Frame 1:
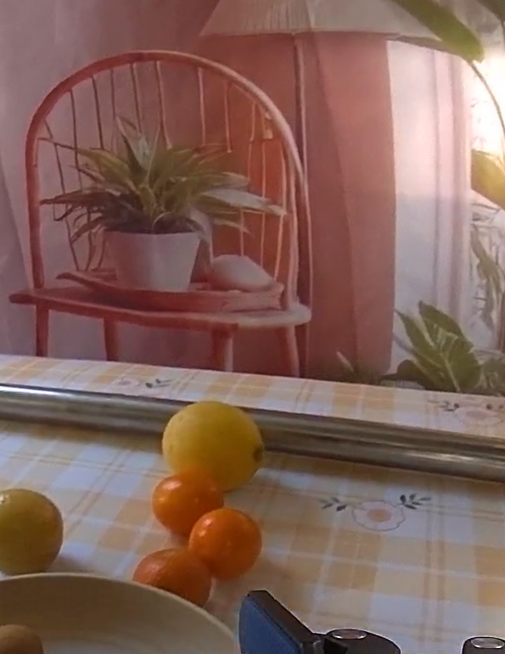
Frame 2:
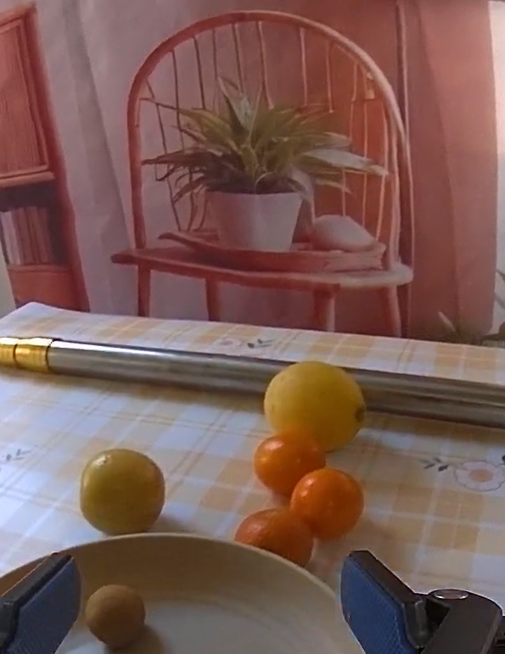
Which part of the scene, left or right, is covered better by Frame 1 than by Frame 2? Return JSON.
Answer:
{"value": "right"}
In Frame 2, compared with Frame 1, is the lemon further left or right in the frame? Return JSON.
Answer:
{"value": "right"}
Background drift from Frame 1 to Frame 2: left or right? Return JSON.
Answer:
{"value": "right"}
